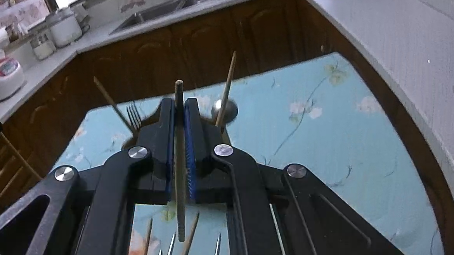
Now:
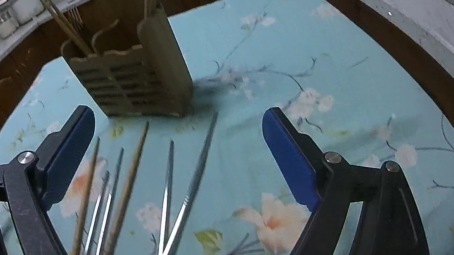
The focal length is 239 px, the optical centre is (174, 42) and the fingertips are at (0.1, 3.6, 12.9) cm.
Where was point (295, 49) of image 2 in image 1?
[336, 151]
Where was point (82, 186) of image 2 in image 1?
out of view
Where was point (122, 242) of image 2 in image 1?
out of view
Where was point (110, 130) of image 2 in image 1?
[163, 213]
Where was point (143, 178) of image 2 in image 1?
out of view
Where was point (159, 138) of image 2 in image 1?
[208, 230]
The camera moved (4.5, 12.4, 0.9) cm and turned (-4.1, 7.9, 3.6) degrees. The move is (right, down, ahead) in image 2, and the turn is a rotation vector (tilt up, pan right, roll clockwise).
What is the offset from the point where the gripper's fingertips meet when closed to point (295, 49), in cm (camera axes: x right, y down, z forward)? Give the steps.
In image 1: (336, 151)
Lens distortion: too large to triangulate
Estimated depth ~ 30.8 cm
Right of the camera ~ 17.2 cm
Down from the camera ~ 0.9 cm
From the fingertips = (right, down, depth) - fingertips = (17.2, 0.9, 30.8) - (0.1, 3.6, 12.9) = (17.1, -2.7, 17.9) cm
Would closing now pinch that exact spot? no
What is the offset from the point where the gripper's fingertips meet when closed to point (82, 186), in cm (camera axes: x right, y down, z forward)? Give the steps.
In image 1: out of view, so can't triangulate
Estimated depth ~ 23.6 cm
Right of the camera ~ -11.2 cm
Down from the camera ~ 17.6 cm
From the fingertips = (right, down, depth) - fingertips = (-11.2, 17.6, 23.6) - (0.1, 3.6, 12.9) = (-11.3, 14.0, 10.7) cm
Would closing now pinch that exact spot? no
